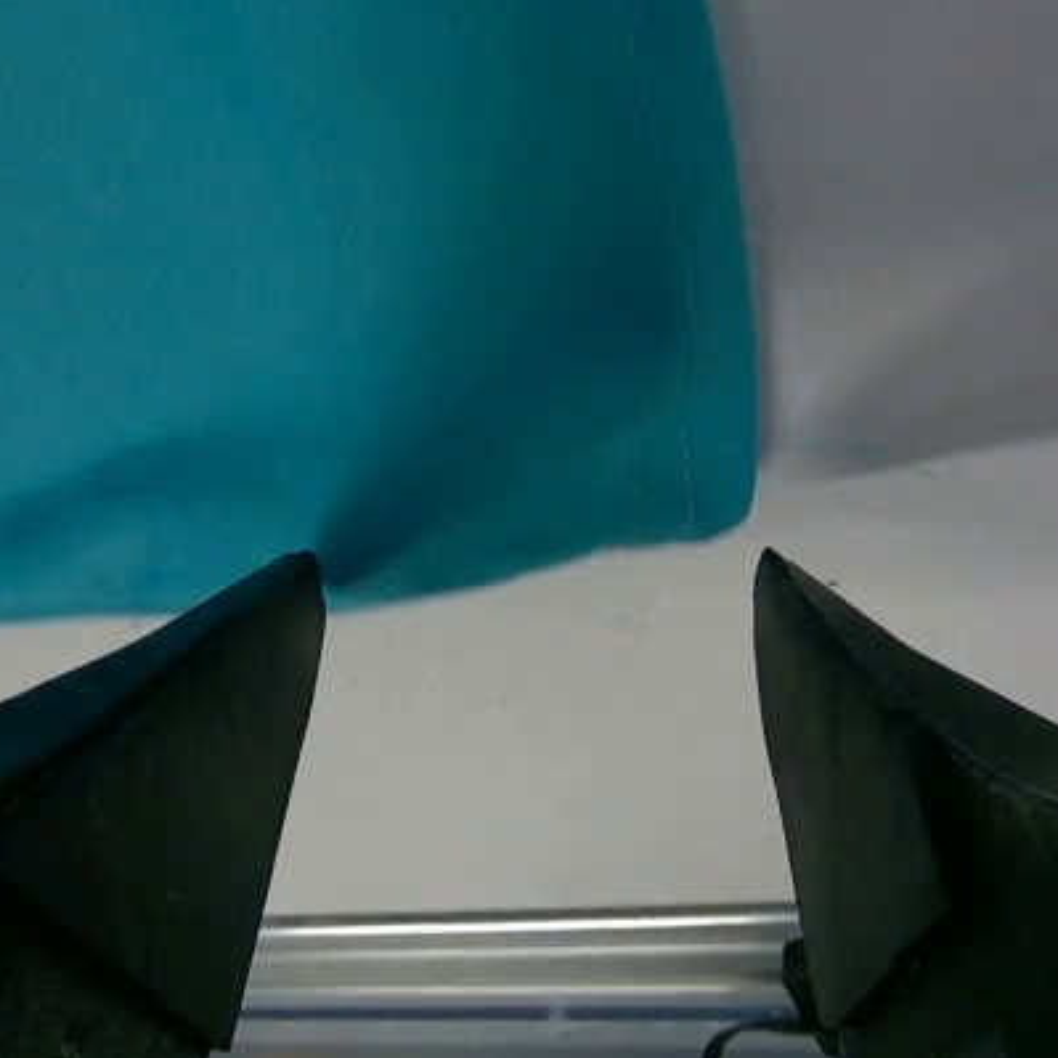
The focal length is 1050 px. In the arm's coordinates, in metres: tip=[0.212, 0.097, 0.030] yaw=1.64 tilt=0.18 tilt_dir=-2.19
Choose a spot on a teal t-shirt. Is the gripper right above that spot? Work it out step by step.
Teal t-shirt: pixel (205, 194)
Spot straight below the gripper: (554, 488)
Offset right in the picture ~ -0.046 m
Offset up in the picture ~ 0.047 m
Picture right, in the arm's axes = (cos(yaw), sin(yaw)) = (cos(1.64), sin(1.64)) = (-0.069, 0.998)
Picture up, in the arm's axes = (-sin(yaw), cos(yaw)) = (-0.998, -0.069)
Move = offset right * picture right + offset up * picture up = -0.046 * (-0.069, 0.998) + 0.047 * (-0.998, -0.069) = (-0.044, -0.049) m
New position = tip + move = (0.212, 0.097) + (-0.044, -0.049) = (0.168, 0.048) m
Distance to move = sqrt((-0.044)**2 + (-0.049)**2) = 0.066 m
Lined up (within 0.02 m)? 0.066 >= 0.02, so no
